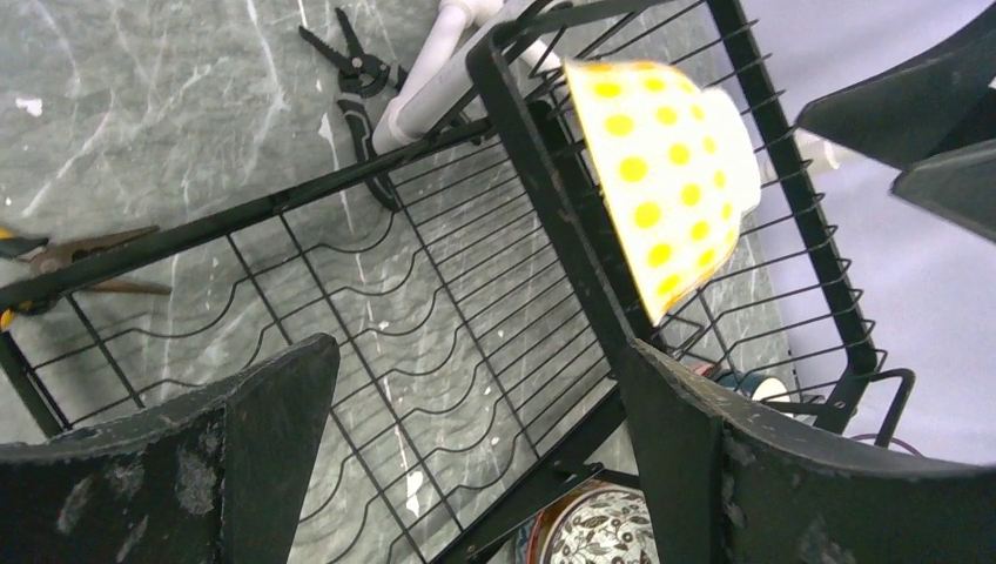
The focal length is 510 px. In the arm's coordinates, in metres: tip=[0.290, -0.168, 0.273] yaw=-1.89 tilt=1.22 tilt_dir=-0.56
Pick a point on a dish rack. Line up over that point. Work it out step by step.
Dish rack: pixel (506, 308)
Spot straight below the gripper: (286, 386)
Offset right in the picture ~ 0.186 m
Offset up in the picture ~ 0.081 m
Picture right, in the arm's axes = (cos(yaw), sin(yaw)) = (cos(-1.89), sin(-1.89)) = (-0.314, -0.949)
Picture up, in the arm's axes = (-sin(yaw), cos(yaw)) = (0.949, -0.314)
Move = offset right * picture right + offset up * picture up = 0.186 * (-0.314, -0.949) + 0.081 * (0.949, -0.314) = (0.018, -0.202) m
Target = tip + move = (0.290, -0.168) + (0.018, -0.202) = (0.308, -0.370) m
Length of the move = sqrt(0.018**2 + (-0.202)**2) = 0.203 m
Already lined up (within 0.02 m)? 0.203 >= 0.02, so no
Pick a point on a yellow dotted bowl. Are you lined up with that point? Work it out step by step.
Yellow dotted bowl: pixel (665, 129)
Spot straight below the gripper: (286, 386)
Offset right in the picture ~ 0.055 m
Offset up in the picture ~ 0.076 m
Picture right, in the arm's axes = (cos(yaw), sin(yaw)) = (cos(-1.89), sin(-1.89)) = (-0.314, -0.949)
Picture up, in the arm's axes = (-sin(yaw), cos(yaw)) = (0.949, -0.314)
Move = offset right * picture right + offset up * picture up = 0.055 * (-0.314, -0.949) + 0.076 * (0.949, -0.314) = (0.055, -0.076) m
Target = tip + move = (0.290, -0.168) + (0.055, -0.076) = (0.345, -0.244) m
Length of the move = sqrt(0.055**2 + (-0.076)**2) = 0.094 m
Lined up (within 0.02 m)? 0.094 >= 0.02, so no
